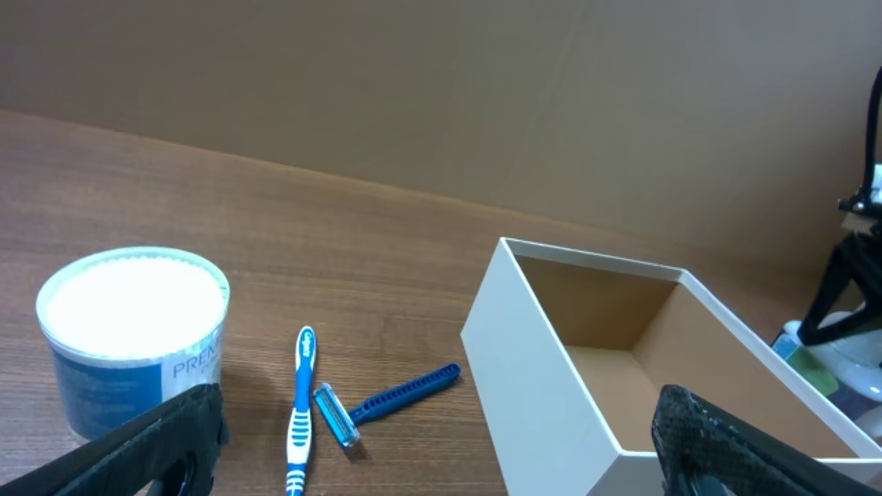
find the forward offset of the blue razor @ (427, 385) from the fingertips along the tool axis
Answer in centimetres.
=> ~17.3 centimetres
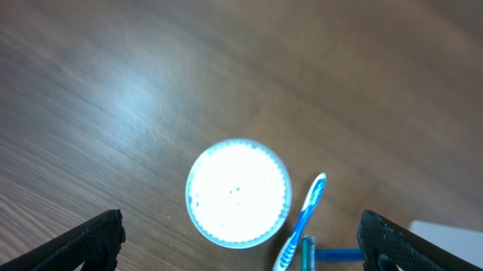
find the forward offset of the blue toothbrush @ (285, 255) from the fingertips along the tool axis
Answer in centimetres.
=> ~9.8 centimetres
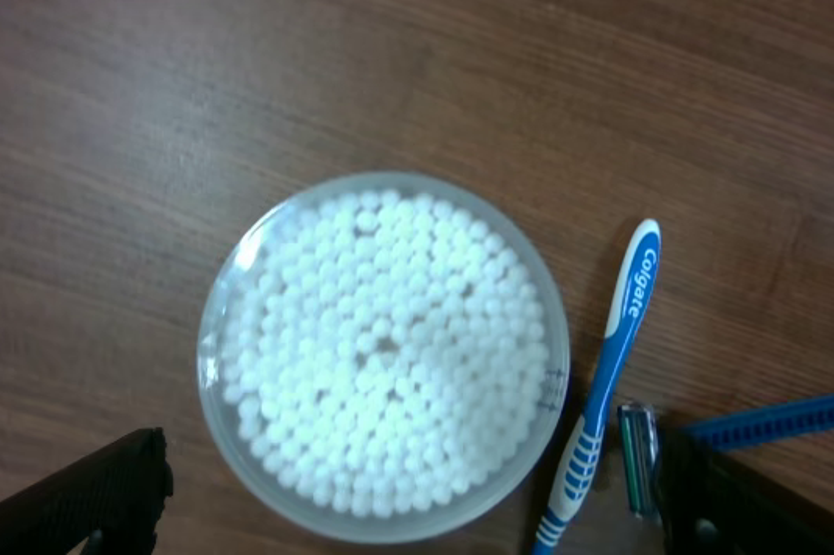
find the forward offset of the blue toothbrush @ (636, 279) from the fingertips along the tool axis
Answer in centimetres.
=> ~9.6 centimetres
